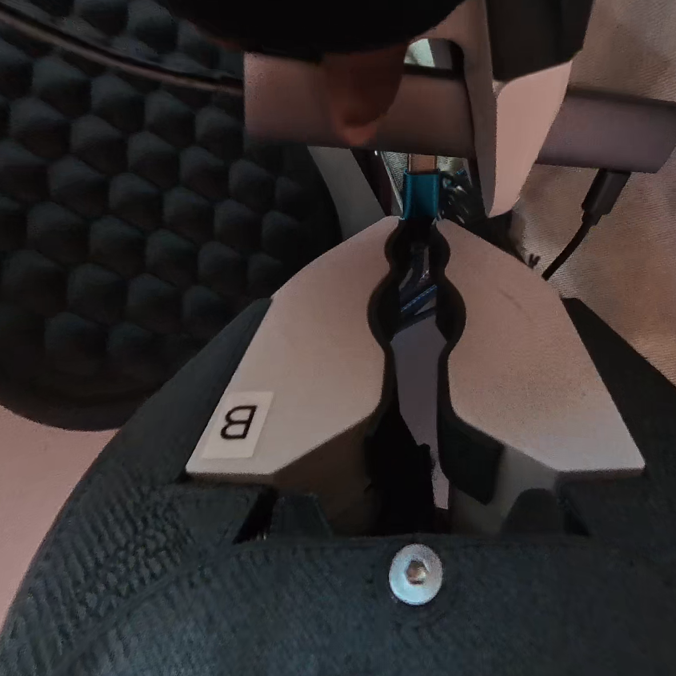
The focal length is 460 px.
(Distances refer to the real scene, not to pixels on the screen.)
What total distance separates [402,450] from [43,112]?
6.69 inches

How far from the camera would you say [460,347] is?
88 mm

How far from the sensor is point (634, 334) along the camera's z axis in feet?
0.582

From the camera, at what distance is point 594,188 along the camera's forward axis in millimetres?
128

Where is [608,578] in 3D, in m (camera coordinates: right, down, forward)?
(0.030, 0.025, 0.050)

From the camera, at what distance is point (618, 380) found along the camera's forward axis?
0.248 ft

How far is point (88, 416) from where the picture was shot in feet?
0.543

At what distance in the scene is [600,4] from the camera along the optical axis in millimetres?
129

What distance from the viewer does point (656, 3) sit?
4.53 inches

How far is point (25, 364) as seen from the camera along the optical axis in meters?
0.158

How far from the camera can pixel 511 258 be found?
0.110 m

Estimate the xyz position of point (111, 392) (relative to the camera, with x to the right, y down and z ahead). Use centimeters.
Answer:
(-6.7, 1.4, 16.4)

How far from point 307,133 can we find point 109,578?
83 millimetres

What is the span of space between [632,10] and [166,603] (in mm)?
189

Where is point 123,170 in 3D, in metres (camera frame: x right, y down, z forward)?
(-0.069, -0.058, 0.160)
